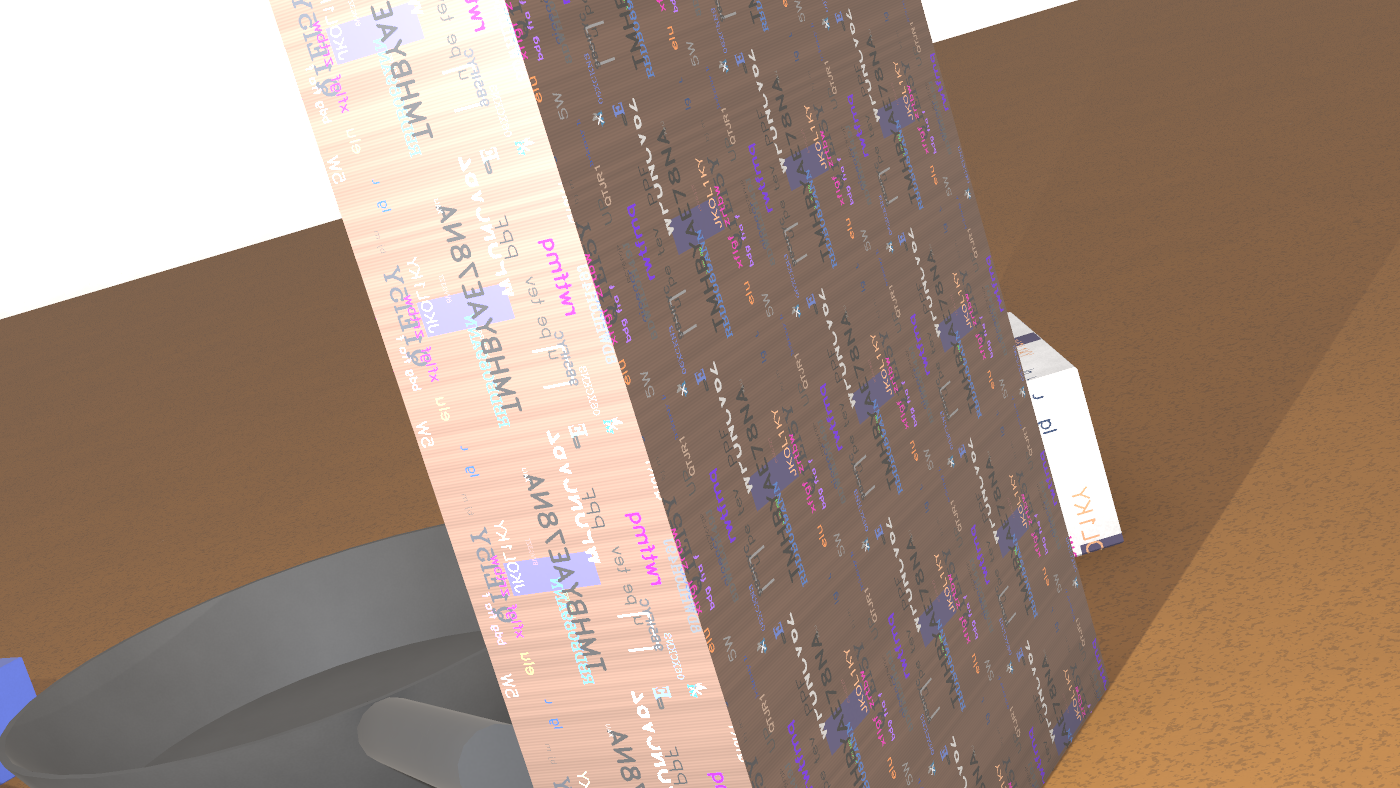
**Question:** Give me the depth of the pan located at <286, 681>. (Unit: millimeters) Number only.
**Answer:** 902

**Question:** Tell me the distance between the camera and the surface at <1354, 454>. (Unit: millimeters) Number only.
**Answer:** 790

**Question:** If you measured straight from the pan located at <286, 681> to the surface at <249, 647> with a ruler, what would you get, in millimeters? Number only.
**Answer:** 21

**Question:** I'm trying to tell which is farther from the camera, the surface at <450, 24> or the surface at <941, 263>.
**Answer:** surface at <941, 263>

**Question:** Depth to the surface at <1390, 226>, please. (Unit: millimeters) Number only.
**Answer:** 1140

**Question:** Quick one: depth of the surface at <748, 250>, in millimeters? Number only.
**Answer:** 494

**Question:** Tell me if the surface at <945, 489> is beyond 900 millimeters from the camera.
**Answer:** No

**Question:** How far are the surface at <941, 263> and the surface at <1390, 226> from each other, in millimeters? Number only.
**Answer:** 632

